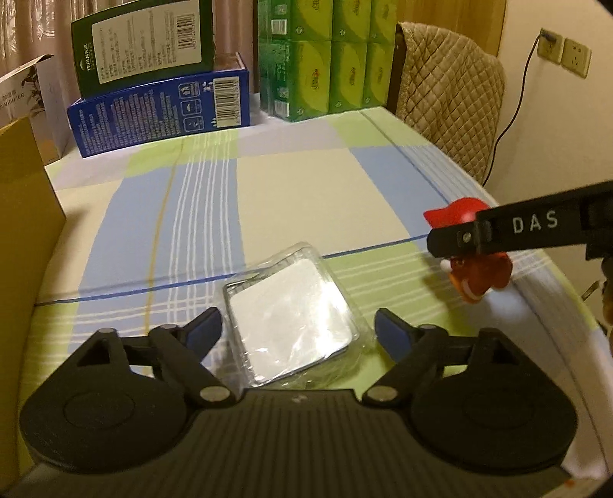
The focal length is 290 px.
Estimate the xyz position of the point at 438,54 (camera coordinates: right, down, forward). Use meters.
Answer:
(0.320, -0.432, 0.495)

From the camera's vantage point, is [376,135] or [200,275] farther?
[376,135]

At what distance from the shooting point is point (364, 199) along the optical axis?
0.278 metres

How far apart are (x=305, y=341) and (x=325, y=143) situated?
0.965 feet

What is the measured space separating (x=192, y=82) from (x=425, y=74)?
1.636ft

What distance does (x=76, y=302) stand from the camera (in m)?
0.173

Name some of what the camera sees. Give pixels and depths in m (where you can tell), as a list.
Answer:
- figurine [475,268]: 0.147 m
- checked tablecloth [306,184]: 0.291 m
- blue box [161,115]: 0.339 m
- brown cardboard box [23,215]
- dark green box [145,41]: 0.260 m

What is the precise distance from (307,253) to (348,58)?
0.396m

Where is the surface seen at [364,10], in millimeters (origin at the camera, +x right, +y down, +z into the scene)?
(106, -376, 341)

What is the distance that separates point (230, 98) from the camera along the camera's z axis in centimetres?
35.4

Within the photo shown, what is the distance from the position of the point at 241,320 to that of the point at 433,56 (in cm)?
67.6

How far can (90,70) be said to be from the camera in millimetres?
255

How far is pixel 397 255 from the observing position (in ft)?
0.739

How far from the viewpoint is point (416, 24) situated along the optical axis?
17.59 inches

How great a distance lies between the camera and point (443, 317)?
0.601ft

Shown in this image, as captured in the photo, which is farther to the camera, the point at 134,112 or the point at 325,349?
the point at 134,112

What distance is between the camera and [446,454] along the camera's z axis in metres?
0.038
